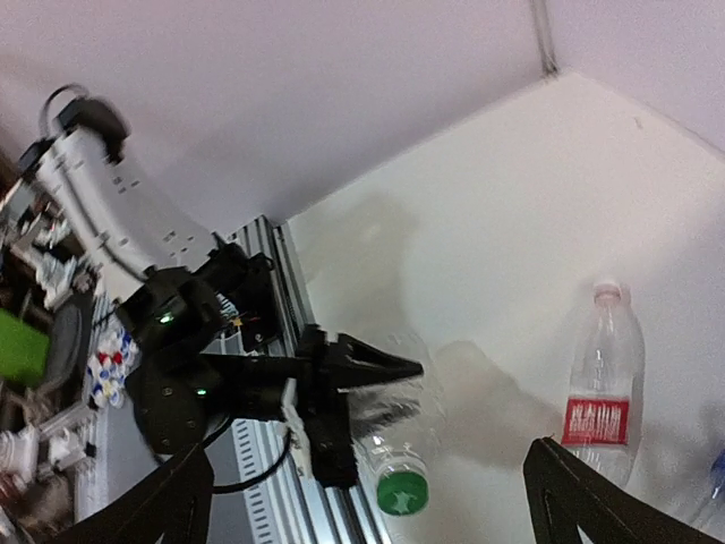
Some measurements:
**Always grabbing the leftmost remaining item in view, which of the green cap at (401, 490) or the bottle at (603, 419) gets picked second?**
the bottle

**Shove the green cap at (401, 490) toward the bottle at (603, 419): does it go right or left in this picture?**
right

